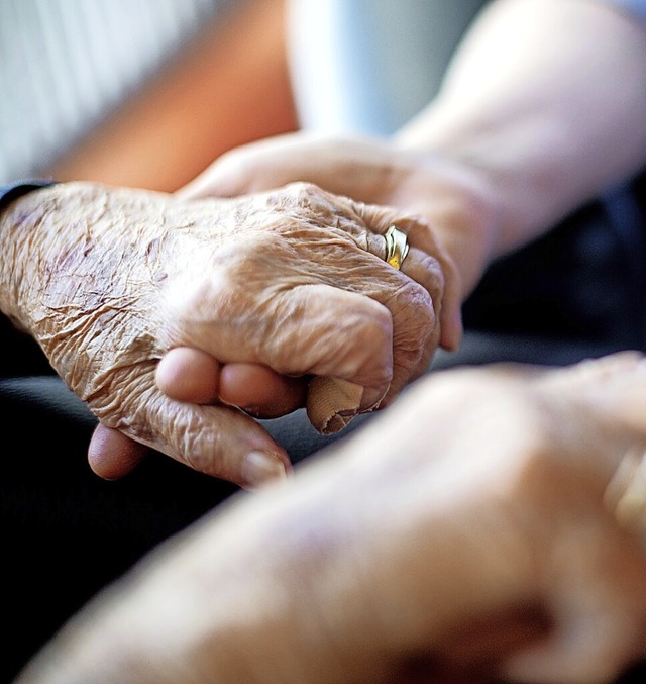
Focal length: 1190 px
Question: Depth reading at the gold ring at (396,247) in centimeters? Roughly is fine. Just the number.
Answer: 37

